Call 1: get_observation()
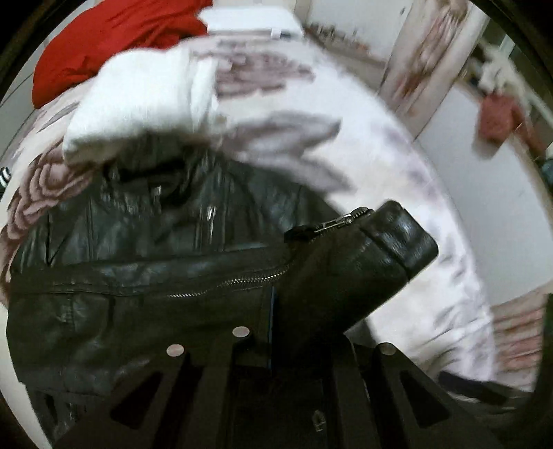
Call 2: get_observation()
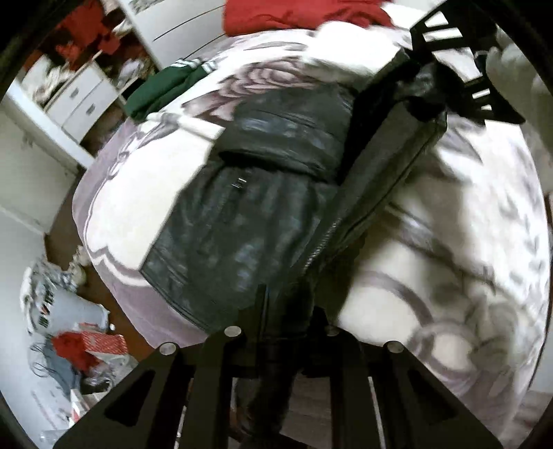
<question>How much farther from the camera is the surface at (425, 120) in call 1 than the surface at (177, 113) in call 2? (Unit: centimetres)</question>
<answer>26.8</answer>
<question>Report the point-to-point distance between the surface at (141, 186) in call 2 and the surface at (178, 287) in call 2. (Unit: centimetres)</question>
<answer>25.4</answer>
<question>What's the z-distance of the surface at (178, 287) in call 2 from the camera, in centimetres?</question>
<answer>25.4</answer>
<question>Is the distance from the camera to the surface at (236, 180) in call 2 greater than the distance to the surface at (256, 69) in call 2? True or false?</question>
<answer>False</answer>
